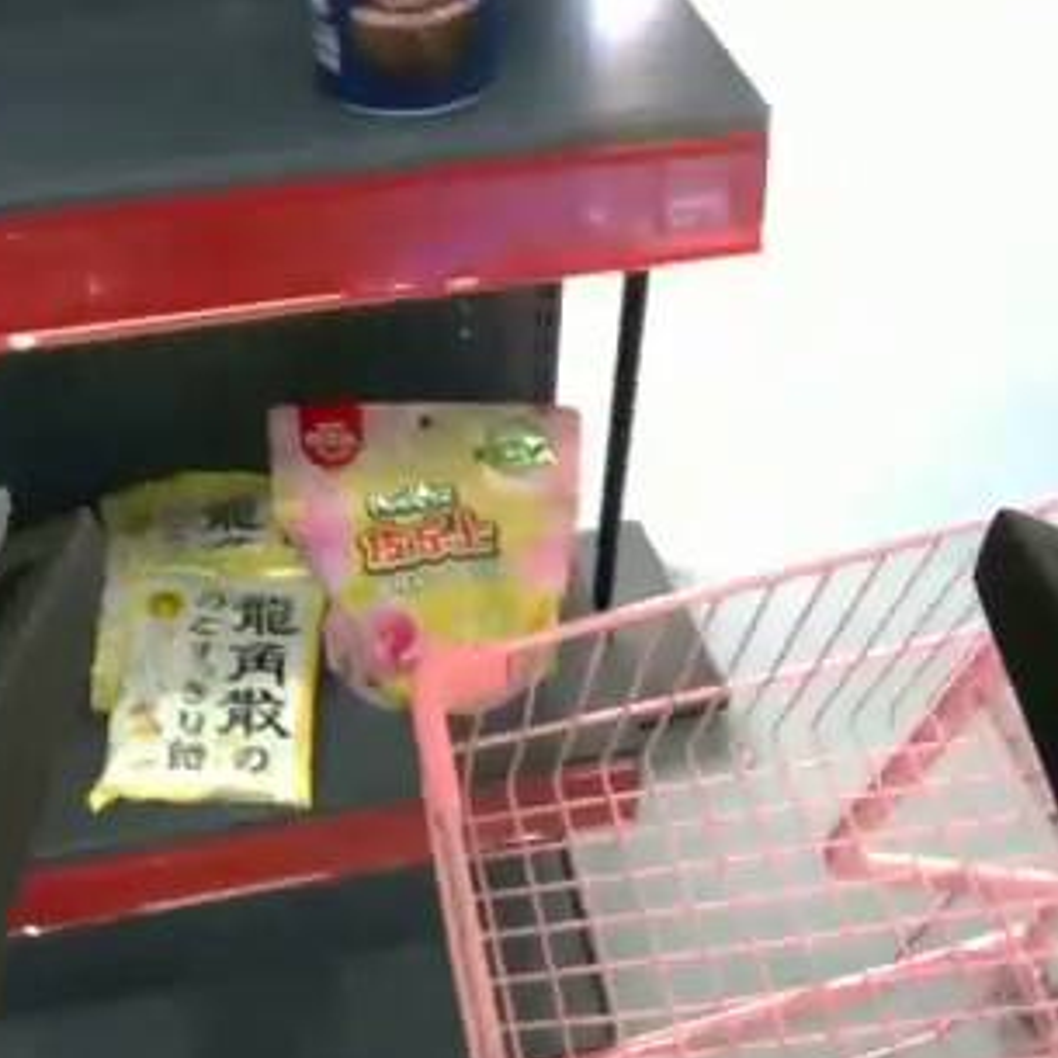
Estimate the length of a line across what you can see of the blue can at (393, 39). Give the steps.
True span: about 6.0 cm
Edges: (313, 39), (497, 39)
Span in pixels = 497 - 313 = 184 px
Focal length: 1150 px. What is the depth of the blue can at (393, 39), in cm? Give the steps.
Distance = focal length * true span / span in pixels = 1150 * 6.0 / 184 = 37.5 cm
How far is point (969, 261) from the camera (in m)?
1.818
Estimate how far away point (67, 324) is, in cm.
36.8
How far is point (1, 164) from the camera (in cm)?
36.7
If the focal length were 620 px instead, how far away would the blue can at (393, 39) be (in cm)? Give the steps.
Distance = focal length * true span / span in pixels = 620 * 6.0 / 184 = 20.2 cm
